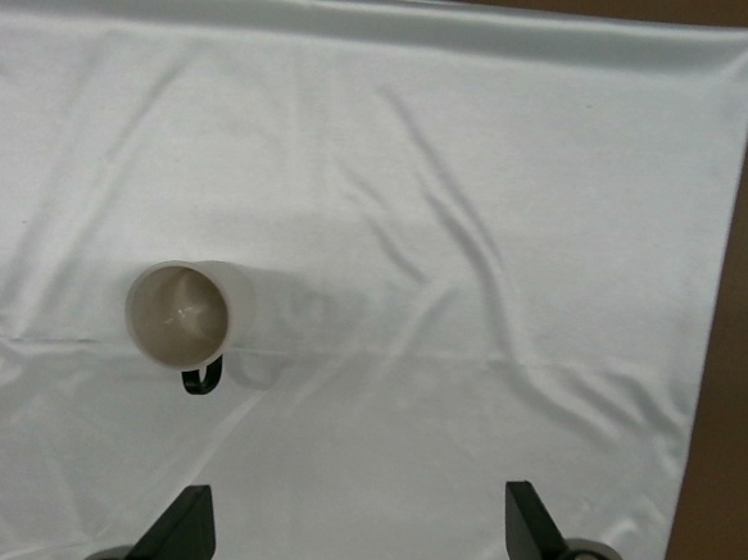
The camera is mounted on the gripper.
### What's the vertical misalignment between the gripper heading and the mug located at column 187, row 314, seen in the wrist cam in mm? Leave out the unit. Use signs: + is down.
-15

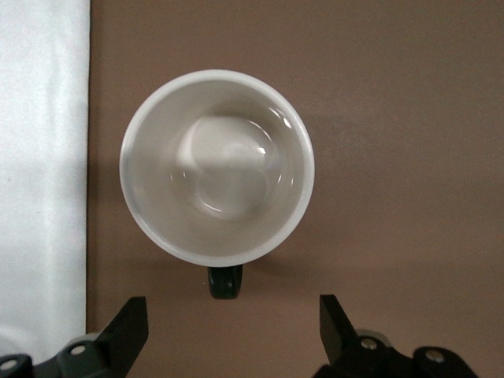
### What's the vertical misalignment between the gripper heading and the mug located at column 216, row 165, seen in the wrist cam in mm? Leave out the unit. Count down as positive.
-70

